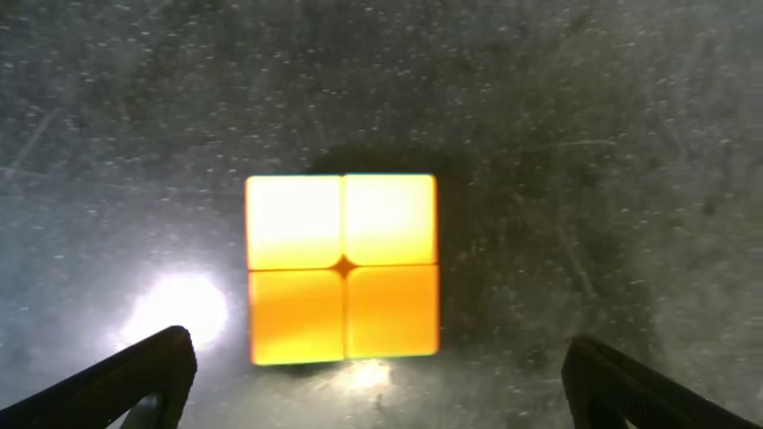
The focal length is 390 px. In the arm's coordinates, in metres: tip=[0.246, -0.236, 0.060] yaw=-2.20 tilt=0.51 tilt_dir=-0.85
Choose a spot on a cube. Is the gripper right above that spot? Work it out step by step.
Cube: at (342, 267)
Spot straight below the gripper: (377, 331)
Gap right in the picture ≈ -0.010 m
Gap up in the picture ≈ 0.017 m
Picture right, in the arm's axes = (cos(yaw), sin(yaw)) = (cos(-2.20), sin(-2.20)) = (-0.589, -0.808)
Picture up, in the arm's axes = (-sin(yaw), cos(yaw)) = (0.808, -0.589)
Move = gap right × picture right + gap up × picture up = -0.010 × (-0.589, -0.808) + 0.017 × (0.808, -0.589) = (0.020, -0.002) m
New position = tip + move = (0.246, -0.236) + (0.020, -0.002) = (0.266, -0.238) m
Distance to move = √(0.020² + (-0.002)²) = 0.02010 m
Lined up (within 0.02 m)? 0.02010 ≥ 0.02, so no
